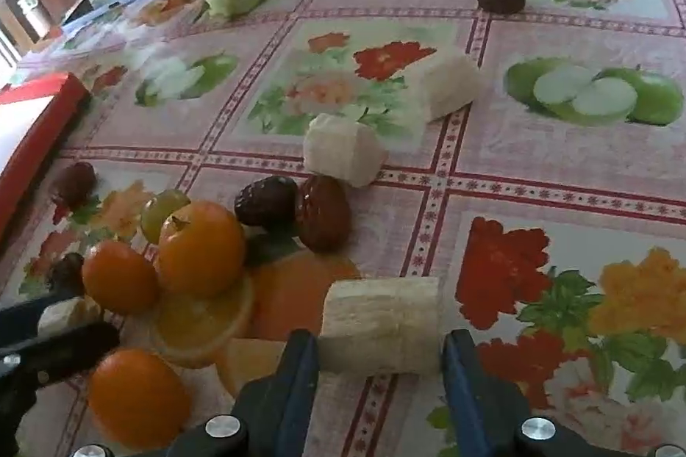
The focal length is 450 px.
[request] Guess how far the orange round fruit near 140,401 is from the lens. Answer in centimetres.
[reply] 12.7 cm.
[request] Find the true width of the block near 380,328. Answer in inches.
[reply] 1.3 in.
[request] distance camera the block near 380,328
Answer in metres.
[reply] 0.122 m.
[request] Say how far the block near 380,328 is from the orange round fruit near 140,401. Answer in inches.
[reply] 3.3 in.
